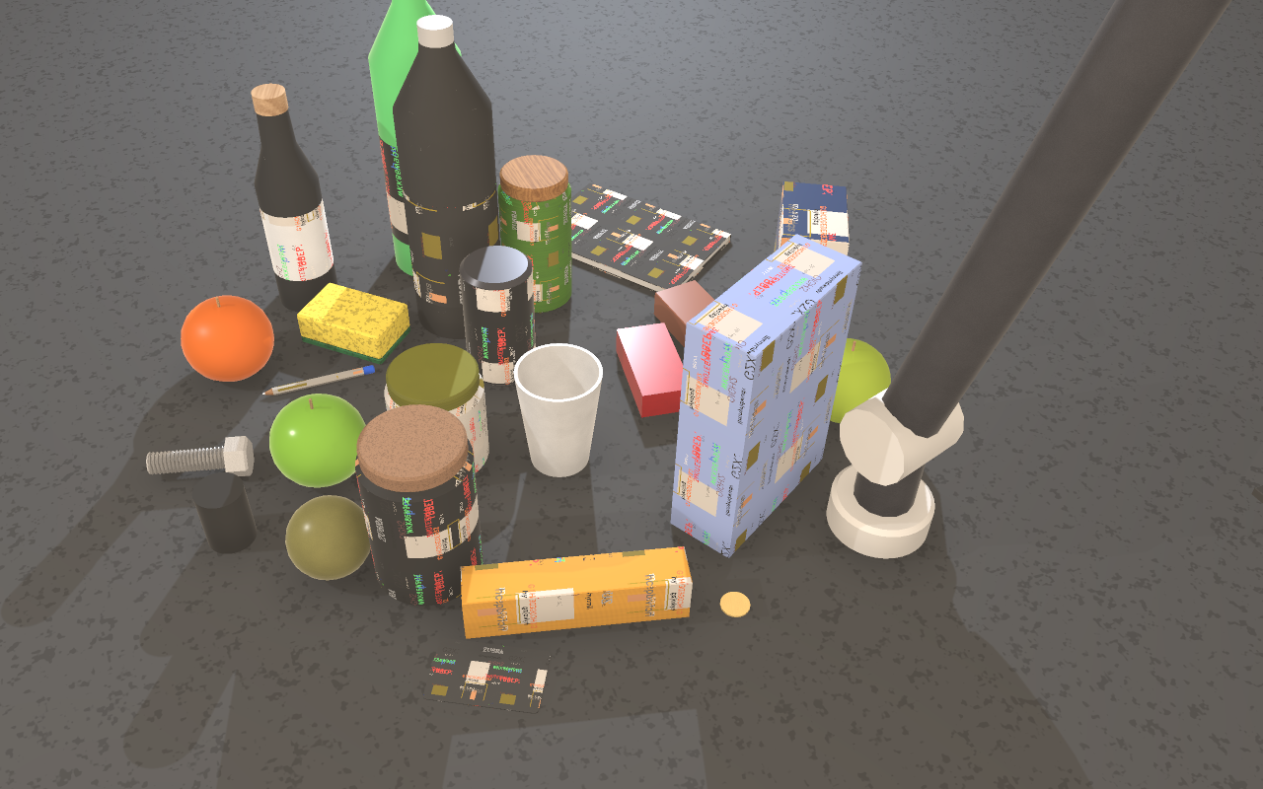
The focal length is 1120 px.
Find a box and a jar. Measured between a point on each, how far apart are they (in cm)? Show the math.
Box: pixel (575, 592), depth ≈ 83.9 cm
Jar: pixel (539, 224), depth ≈ 107.8 cm
Gap in the image plane ≈ 31.6 cm
Depth gap = 107.8 - 83.9 = 23.9 cm
Straight-line distance = √(gap in the image plane² + depth gap²) = √(31.6² + 23.9²) = 39.6 cm
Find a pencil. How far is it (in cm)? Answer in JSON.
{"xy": [321, 381], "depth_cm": 106.2}
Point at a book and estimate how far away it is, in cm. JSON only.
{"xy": [639, 240], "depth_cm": 124.4}
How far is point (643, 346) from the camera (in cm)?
108.0
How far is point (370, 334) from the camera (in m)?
1.069
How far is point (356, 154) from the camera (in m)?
1.381
